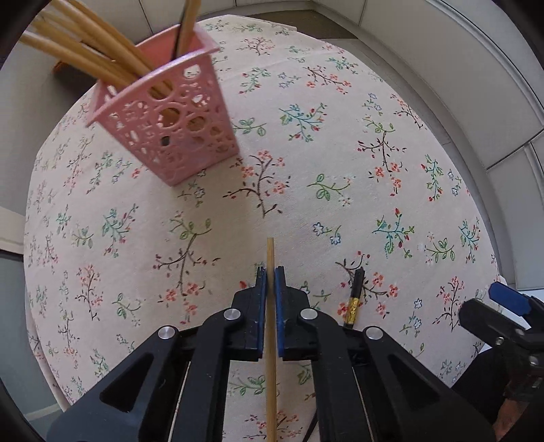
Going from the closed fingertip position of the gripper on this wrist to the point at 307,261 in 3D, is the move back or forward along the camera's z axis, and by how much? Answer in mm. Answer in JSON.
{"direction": "forward", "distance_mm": 19}

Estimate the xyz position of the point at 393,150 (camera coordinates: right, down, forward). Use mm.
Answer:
(118, -70, 171)

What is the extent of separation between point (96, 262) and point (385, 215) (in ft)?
0.882

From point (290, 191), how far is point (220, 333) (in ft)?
0.394

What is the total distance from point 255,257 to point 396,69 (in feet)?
2.927

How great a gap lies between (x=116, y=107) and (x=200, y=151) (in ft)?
0.251

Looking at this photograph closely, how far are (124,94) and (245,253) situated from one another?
0.422ft

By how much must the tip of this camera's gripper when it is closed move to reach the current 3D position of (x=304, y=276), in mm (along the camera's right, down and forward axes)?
(23, 4, 16)

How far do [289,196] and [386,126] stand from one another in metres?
0.132

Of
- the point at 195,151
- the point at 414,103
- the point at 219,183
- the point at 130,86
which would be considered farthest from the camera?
the point at 414,103

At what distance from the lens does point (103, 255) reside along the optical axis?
14.9cm

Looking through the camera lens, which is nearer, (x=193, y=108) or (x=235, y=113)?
(x=193, y=108)

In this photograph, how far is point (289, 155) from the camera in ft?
0.552

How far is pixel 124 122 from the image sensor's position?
0.083 metres

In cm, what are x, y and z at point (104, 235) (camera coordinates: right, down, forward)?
(-16.1, 1.2, 15.4)

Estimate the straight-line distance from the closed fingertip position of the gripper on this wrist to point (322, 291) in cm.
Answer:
4.2

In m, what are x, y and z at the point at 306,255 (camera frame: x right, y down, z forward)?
(0.025, 0.024, 0.150)

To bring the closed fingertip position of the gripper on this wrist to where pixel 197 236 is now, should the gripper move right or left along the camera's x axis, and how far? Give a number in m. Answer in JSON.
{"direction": "left", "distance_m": 0.057}

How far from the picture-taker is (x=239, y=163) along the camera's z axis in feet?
0.549

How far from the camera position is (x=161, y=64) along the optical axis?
10.7cm

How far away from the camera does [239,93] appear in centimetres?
18.7

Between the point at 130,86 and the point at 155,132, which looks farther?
the point at 155,132

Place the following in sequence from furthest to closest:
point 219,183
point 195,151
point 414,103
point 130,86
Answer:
1. point 414,103
2. point 219,183
3. point 195,151
4. point 130,86

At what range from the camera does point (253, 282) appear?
14.6 cm

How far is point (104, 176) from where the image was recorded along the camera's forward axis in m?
0.168

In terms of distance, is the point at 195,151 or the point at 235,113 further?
the point at 235,113

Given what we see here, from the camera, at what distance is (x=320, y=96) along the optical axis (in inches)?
7.27
